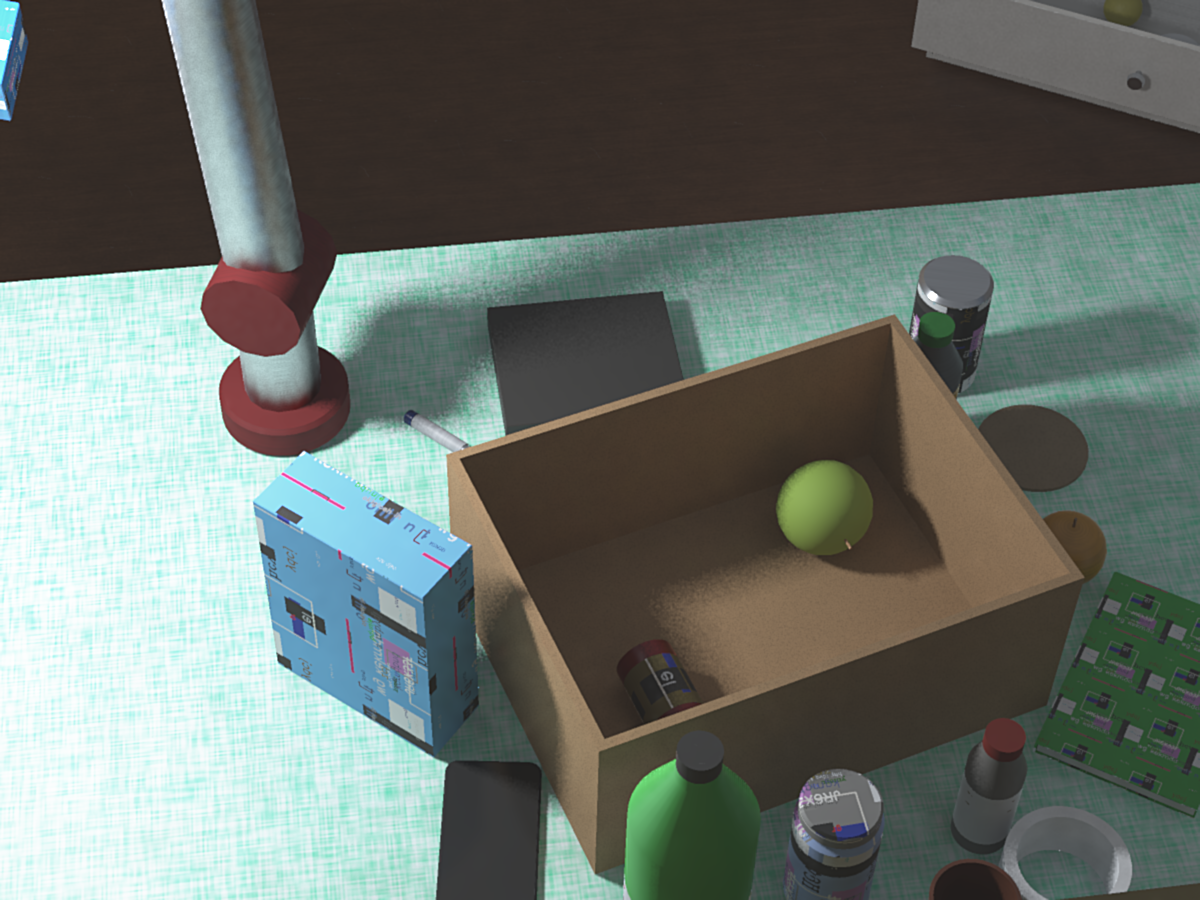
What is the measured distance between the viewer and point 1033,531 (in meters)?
1.744

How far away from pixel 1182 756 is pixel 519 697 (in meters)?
0.527

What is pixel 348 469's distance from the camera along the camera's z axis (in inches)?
78.10

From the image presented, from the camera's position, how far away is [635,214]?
3.569 metres

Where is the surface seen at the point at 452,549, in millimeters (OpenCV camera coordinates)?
(-108, 73, 1661)

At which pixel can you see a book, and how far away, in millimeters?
[1134,697], 1825 millimeters

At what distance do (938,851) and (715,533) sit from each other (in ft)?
1.146

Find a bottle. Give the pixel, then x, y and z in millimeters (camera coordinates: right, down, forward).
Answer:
(990, 788), at (289, 251, 1673)

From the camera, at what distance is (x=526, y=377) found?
202.5 cm

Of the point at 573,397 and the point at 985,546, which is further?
the point at 573,397

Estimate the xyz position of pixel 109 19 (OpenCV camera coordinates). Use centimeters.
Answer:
(-83.9, -73.6, 386.2)

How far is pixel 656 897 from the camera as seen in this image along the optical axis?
1.497m

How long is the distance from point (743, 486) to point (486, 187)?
1.733m

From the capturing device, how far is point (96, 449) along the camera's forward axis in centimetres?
199.4

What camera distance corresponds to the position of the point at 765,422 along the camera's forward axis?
1.904 m

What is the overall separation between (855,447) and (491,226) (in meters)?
1.646

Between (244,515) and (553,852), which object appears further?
(244,515)

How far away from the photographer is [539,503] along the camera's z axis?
185.5 centimetres

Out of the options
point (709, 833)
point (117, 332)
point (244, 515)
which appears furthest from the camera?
point (117, 332)
